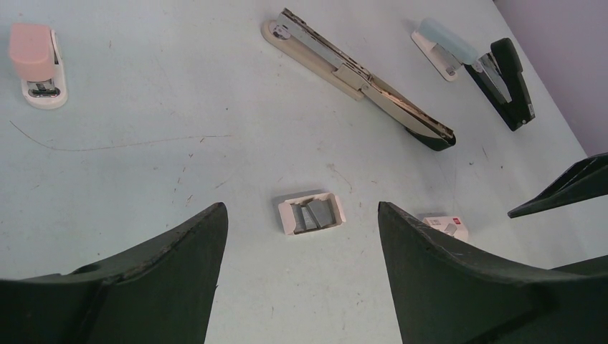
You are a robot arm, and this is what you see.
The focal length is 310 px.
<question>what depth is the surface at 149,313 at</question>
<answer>7.5 centimeters</answer>
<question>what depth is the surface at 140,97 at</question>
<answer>28.3 centimeters</answer>
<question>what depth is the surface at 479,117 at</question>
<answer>50.5 centimeters</answer>
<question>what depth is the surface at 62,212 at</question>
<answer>22.3 centimeters</answer>
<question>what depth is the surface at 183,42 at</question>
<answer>32.7 centimeters</answer>
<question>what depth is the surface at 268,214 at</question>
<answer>28.9 centimeters</answer>
